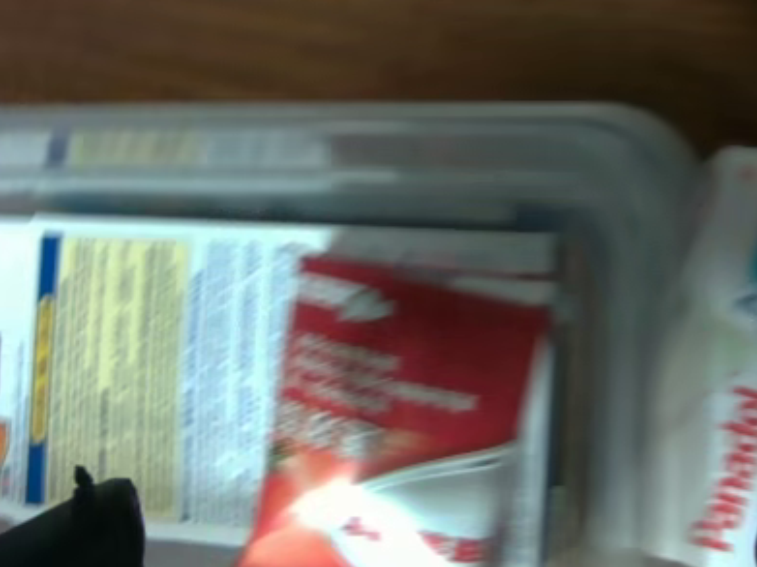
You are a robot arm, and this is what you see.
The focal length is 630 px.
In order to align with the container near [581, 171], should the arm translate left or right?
Right, no doubt.
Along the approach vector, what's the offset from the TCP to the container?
About 14.1 centimeters along the axis.
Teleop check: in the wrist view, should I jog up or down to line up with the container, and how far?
That's 2.4 centimeters up, gripper frame.
